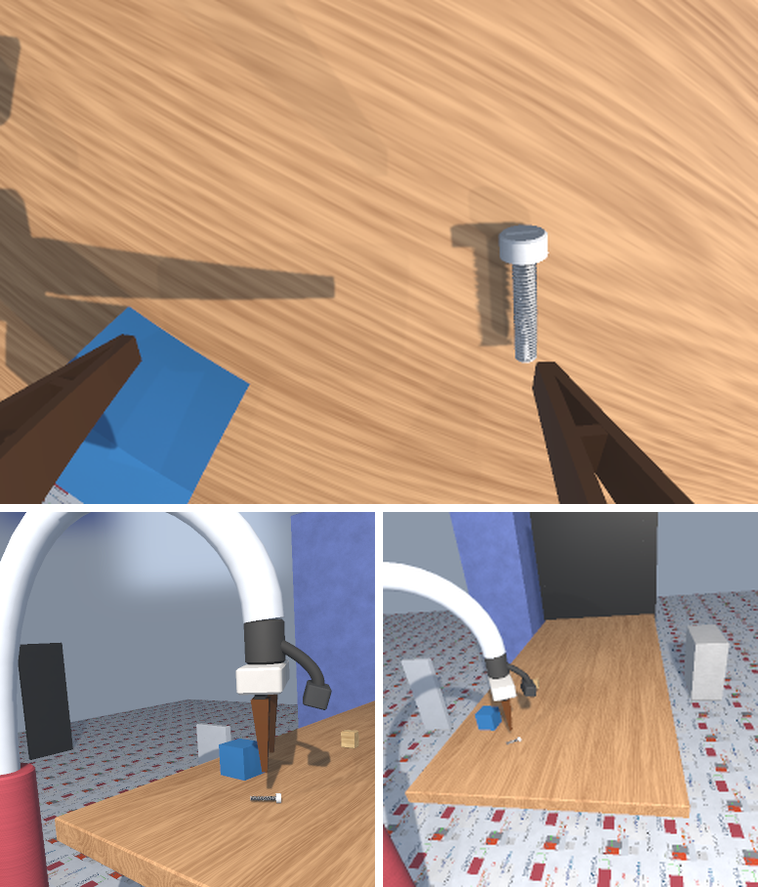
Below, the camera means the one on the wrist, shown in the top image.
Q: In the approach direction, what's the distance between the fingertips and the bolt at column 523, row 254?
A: about 25 millimeters
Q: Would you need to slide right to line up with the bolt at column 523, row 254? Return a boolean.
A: true
